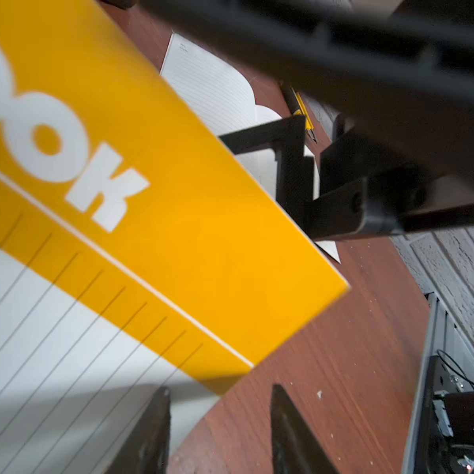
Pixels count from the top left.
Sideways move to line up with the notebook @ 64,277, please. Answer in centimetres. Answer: 4.7 cm to the left
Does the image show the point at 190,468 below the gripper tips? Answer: yes
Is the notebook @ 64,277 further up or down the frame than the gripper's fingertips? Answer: up
